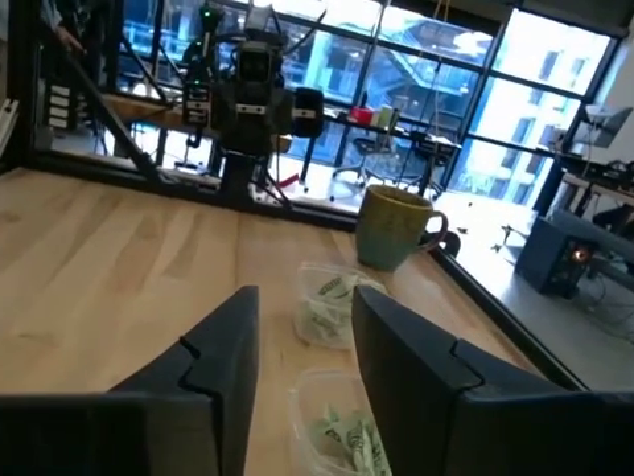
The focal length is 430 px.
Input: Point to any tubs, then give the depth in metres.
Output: (337, 423), 0.3m
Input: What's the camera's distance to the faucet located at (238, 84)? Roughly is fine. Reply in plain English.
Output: I can't find the faucet in this picture.
